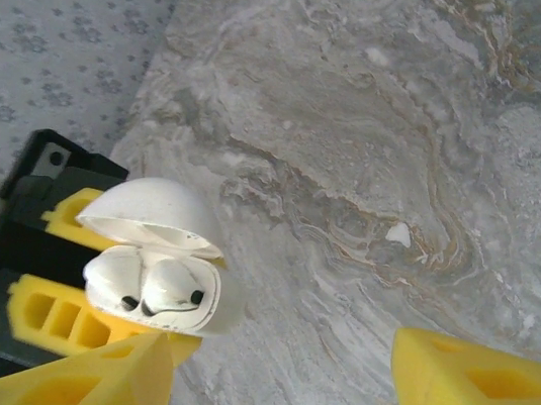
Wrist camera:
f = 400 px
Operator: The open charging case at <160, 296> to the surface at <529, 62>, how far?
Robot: roughly 32 cm
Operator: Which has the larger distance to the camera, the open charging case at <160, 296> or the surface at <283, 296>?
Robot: the surface at <283, 296>
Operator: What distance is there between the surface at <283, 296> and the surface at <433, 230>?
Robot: roughly 15 cm
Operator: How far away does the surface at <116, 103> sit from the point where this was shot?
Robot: roughly 70 cm
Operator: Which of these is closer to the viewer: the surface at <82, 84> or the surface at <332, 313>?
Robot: the surface at <332, 313>
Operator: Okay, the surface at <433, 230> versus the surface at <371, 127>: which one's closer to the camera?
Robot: the surface at <433, 230>
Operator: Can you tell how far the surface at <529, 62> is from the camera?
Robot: roughly 29 cm
